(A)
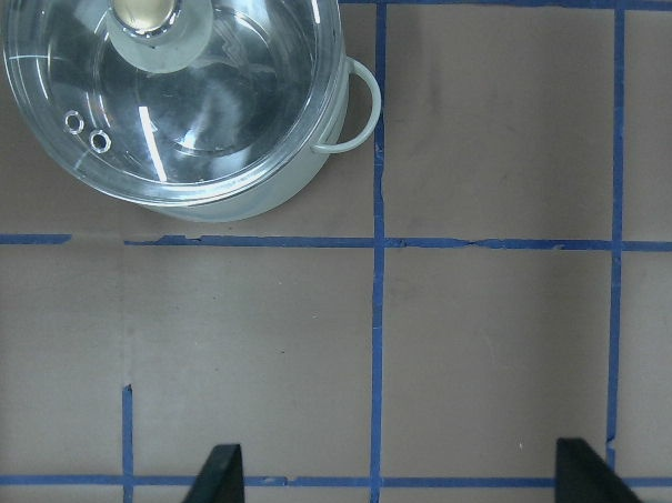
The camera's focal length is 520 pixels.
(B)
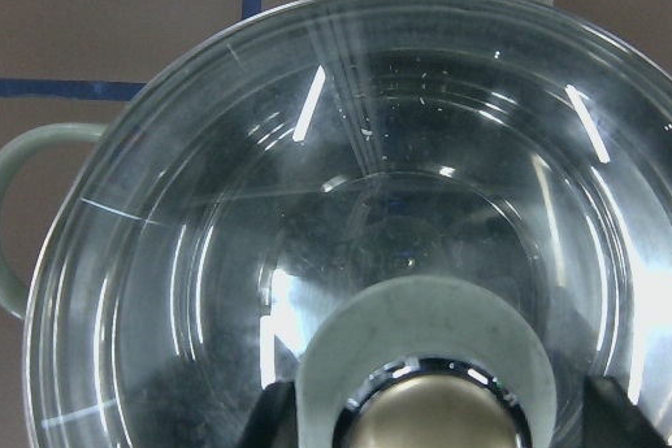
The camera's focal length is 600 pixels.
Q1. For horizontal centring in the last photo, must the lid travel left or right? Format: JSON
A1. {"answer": "left"}

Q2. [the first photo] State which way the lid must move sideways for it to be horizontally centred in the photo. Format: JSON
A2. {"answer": "right"}

